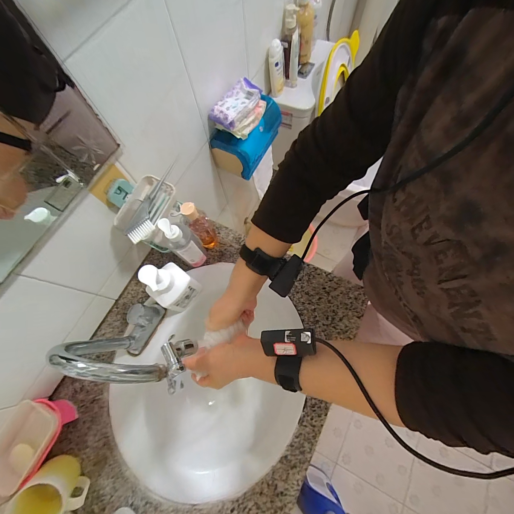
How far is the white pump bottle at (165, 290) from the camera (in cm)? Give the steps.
Edges: (143, 265), (189, 304)
Actual size ≈ 13.3 cm
Size in pixels = √((189 − 143)² + (304 − 265)²) = 60 px
Focal length ≈ 240 px
Distance = focal length × actual size ÷ size in pixels = 240 × 13.3 ÷ 60 = 53.2 cm
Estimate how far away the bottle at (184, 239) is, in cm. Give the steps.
Edges: (159, 219), (203, 263)
Actual size ≈ 14.4 cm
Size in pixels = √((203 − 159)² + (263 − 219)²) = 62 px
Distance = focal length × actual size ÷ size in pixels = 240 × 14.4 ÷ 62 = 55.7 cm
